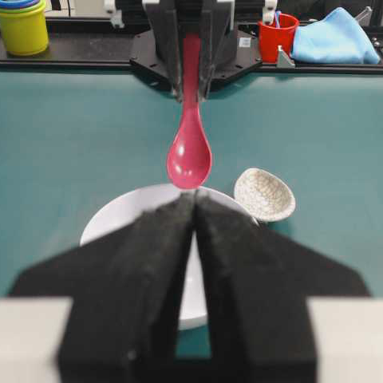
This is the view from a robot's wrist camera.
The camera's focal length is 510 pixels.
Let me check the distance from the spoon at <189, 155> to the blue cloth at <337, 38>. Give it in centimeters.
55 cm

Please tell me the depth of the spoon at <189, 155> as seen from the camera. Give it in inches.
13 in

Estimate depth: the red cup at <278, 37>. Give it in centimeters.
75 cm

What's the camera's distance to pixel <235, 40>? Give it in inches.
29 in

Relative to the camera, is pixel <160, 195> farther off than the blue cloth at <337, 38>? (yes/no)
no

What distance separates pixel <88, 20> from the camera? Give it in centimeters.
84 cm

